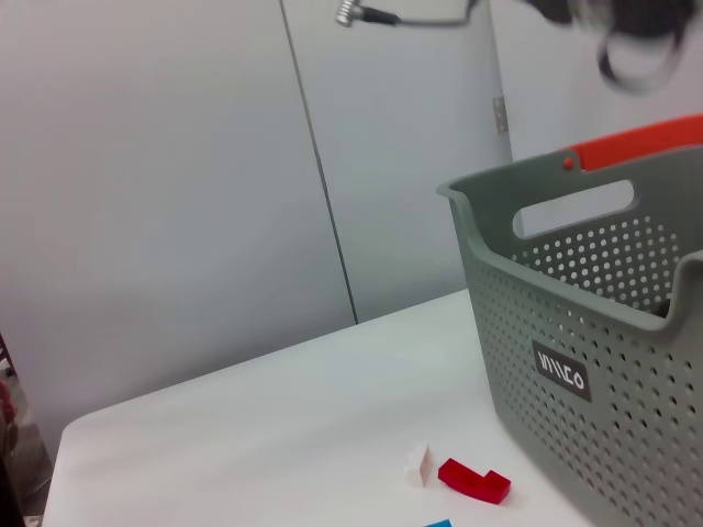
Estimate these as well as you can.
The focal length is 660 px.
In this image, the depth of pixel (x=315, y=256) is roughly 34.3 inches.
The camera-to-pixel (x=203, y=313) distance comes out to 33.4 inches.
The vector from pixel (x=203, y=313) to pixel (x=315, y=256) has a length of 6.3 inches.
